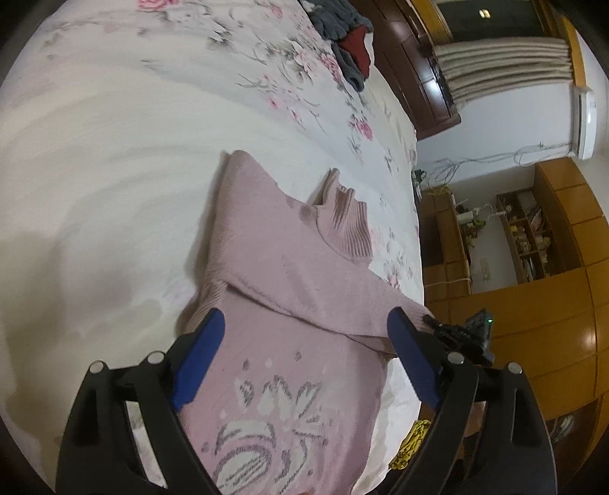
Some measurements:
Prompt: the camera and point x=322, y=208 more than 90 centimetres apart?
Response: No.

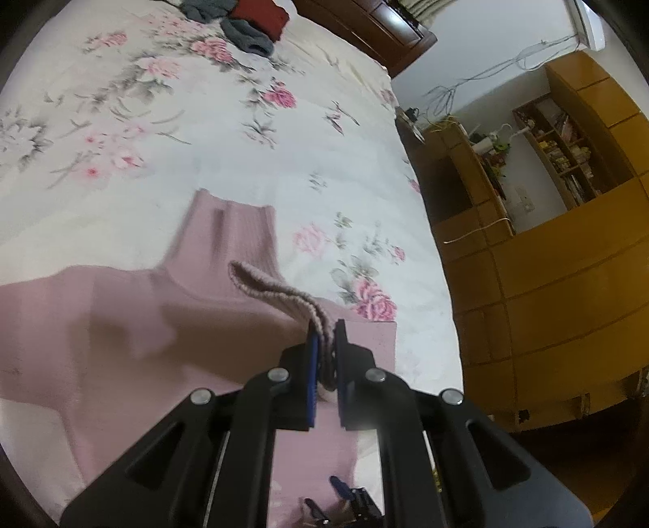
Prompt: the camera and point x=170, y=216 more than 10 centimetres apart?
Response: Yes.

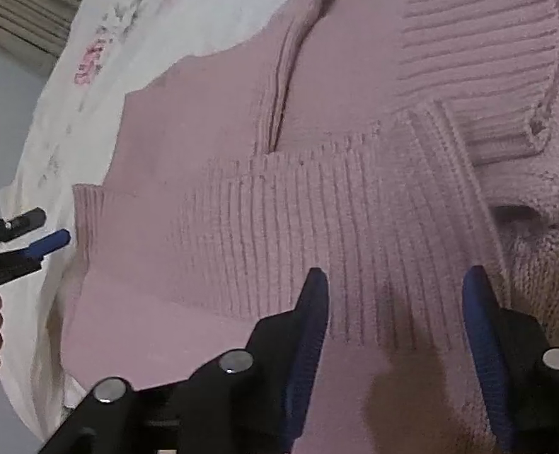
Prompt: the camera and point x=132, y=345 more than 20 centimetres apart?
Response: Yes.

